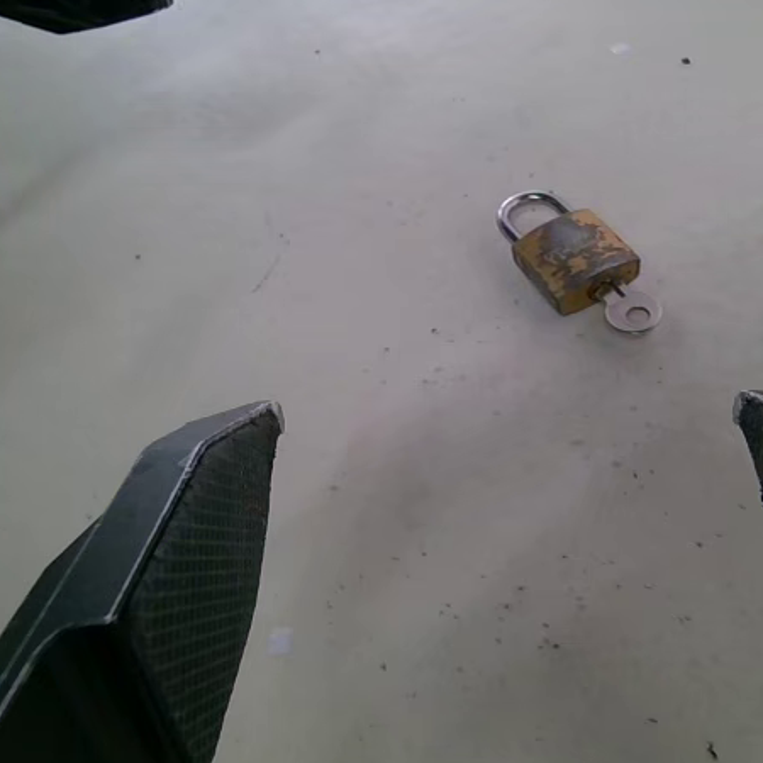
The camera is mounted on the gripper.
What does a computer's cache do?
A cache keeps frequently used data close at hand so it can be accessed faster.
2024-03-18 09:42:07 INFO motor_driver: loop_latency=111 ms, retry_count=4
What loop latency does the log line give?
The log line gives a loop latency of 111 ms.
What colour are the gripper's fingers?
The gripper's fingers are black.
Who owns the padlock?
Can't tell from the photo.
Not the length, the width: how wide is the key at [628, 307], in m?
0.015m
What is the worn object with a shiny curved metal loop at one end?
It is a padlock.
